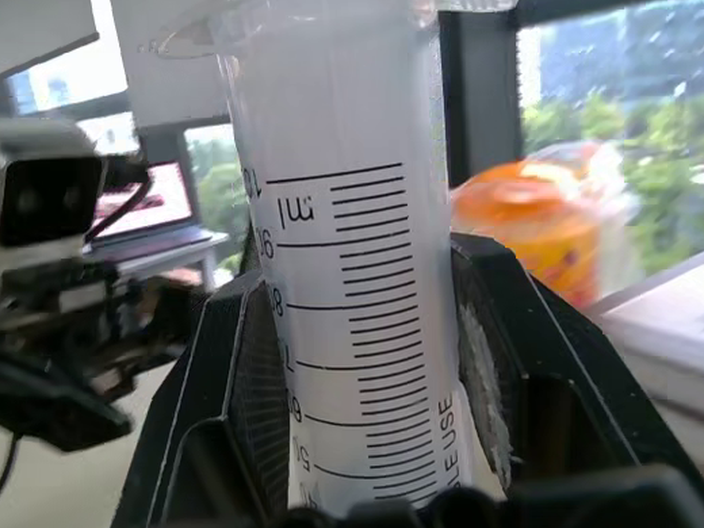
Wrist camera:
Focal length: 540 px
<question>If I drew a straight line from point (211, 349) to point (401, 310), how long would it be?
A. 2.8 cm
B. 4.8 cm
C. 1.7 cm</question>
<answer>A</answer>
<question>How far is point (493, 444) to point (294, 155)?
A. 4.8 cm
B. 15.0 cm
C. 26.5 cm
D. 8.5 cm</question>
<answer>A</answer>
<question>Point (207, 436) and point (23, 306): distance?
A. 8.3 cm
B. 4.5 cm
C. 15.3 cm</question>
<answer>C</answer>
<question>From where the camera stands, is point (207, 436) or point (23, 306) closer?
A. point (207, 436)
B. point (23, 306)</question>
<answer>A</answer>
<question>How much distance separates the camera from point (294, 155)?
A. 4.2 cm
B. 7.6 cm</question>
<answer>B</answer>
